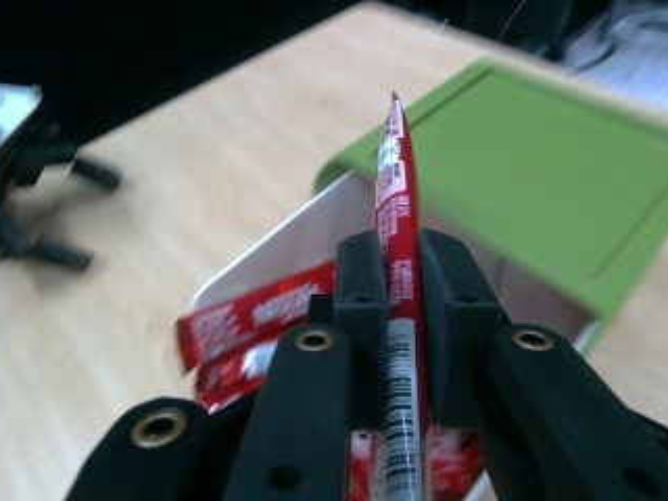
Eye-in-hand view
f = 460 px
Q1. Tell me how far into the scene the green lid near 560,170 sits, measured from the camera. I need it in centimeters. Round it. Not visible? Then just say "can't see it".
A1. The camera is 21 cm from the green lid near 560,170.

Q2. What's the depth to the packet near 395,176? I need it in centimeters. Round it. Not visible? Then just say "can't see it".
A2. It's 13 cm away.

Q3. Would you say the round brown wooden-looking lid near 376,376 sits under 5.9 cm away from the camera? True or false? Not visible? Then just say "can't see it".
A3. can't see it

